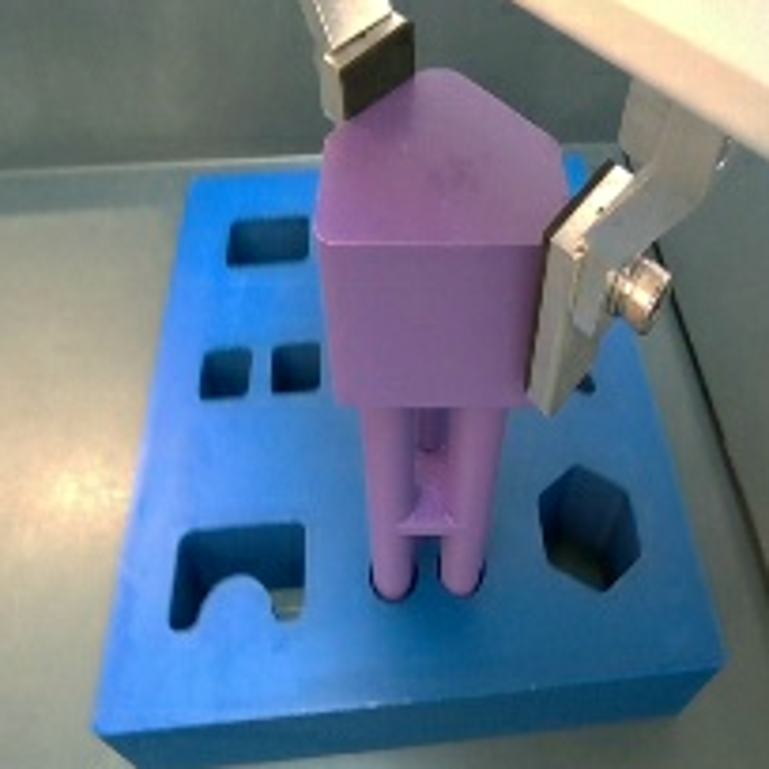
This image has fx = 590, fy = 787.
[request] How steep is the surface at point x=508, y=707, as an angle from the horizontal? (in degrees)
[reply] 89
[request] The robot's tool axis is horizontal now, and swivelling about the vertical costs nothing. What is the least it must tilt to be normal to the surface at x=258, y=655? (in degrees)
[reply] 90
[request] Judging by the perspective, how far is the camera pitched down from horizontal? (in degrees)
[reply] 51
